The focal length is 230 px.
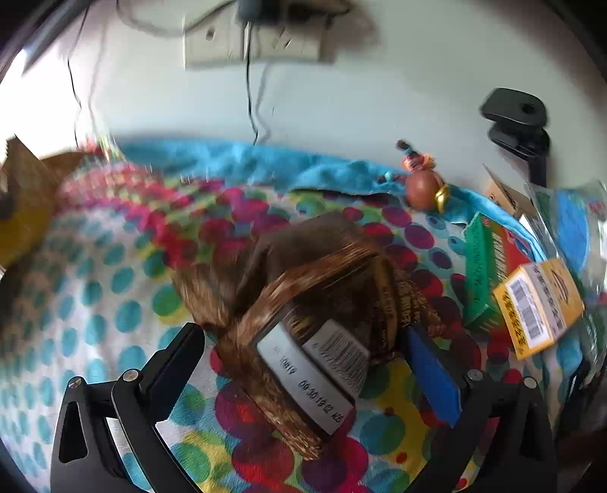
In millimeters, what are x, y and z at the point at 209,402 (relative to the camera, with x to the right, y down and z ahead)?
(-43, 66, 85)

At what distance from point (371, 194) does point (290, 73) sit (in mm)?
164

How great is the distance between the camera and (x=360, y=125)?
0.23m

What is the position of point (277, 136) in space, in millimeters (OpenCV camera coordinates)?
(-33, -150, 263)

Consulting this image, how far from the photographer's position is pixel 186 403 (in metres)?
0.08

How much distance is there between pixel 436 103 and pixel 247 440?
0.31 metres

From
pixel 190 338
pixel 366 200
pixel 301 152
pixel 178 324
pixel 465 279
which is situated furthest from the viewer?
pixel 301 152

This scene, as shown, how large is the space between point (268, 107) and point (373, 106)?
123mm

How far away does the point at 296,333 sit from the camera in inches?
2.84

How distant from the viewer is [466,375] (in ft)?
0.19

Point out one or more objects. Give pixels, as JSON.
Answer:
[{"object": "green box", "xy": [484, 266]}, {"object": "brown snack packet", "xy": [311, 303]}, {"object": "yellow box", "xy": [539, 307]}]

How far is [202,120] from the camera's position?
0.27m

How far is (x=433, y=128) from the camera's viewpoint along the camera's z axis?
7.78 inches

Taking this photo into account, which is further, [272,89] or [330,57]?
[272,89]

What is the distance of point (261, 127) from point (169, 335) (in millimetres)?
258

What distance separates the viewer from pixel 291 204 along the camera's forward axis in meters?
0.18

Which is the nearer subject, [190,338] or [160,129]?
[190,338]

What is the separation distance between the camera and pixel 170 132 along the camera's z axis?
0.952ft
